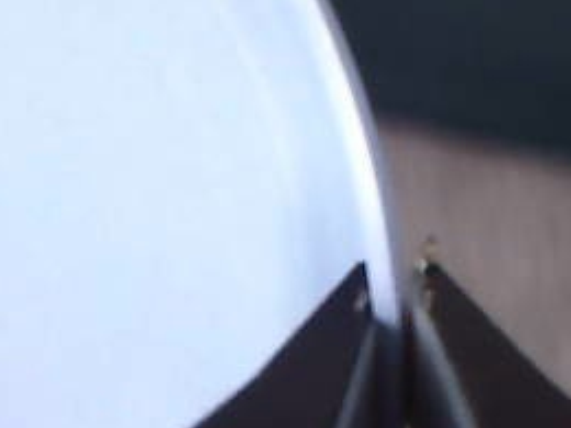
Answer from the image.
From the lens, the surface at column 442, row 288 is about 12.1 cm away.
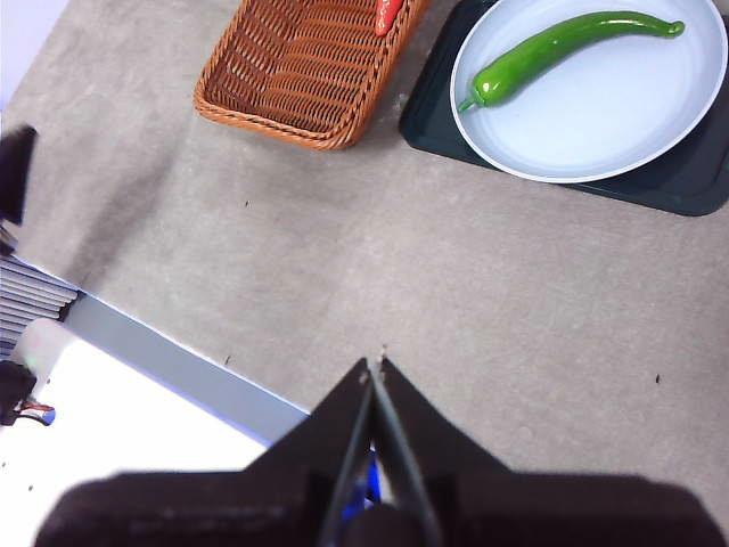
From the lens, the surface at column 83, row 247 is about 59.7 cm away.
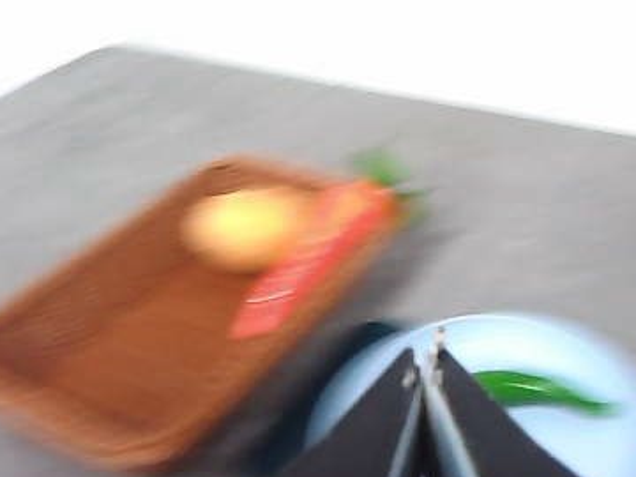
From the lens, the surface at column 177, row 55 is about 104.6 cm away.
